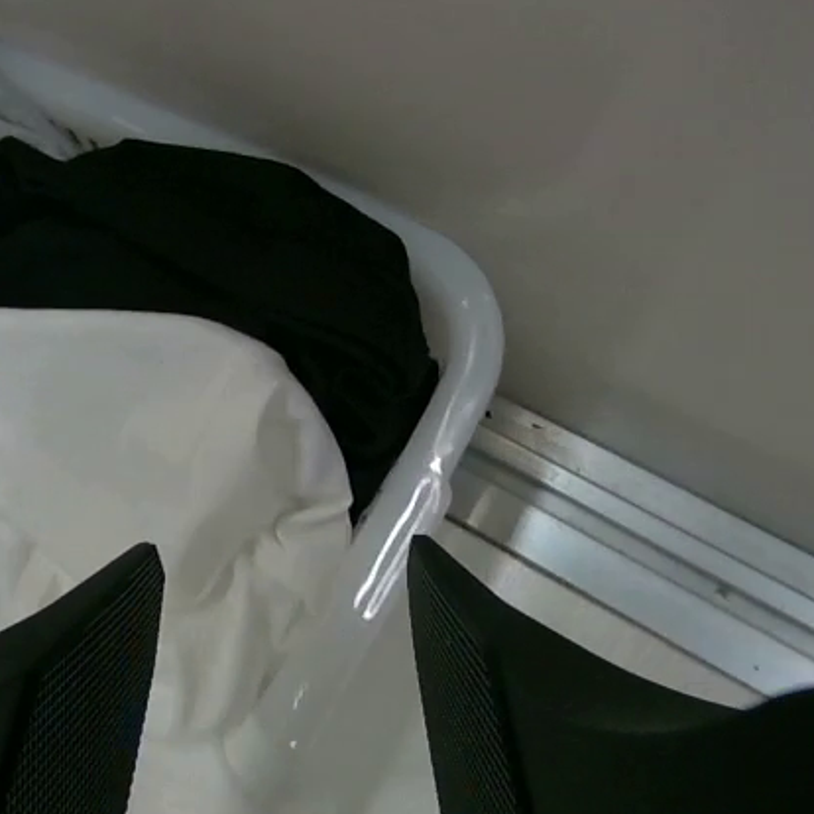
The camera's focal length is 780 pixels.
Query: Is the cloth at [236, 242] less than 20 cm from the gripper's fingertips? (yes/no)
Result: Yes
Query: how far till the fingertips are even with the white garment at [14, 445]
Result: 56 mm
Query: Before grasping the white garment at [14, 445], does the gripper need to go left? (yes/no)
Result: Yes
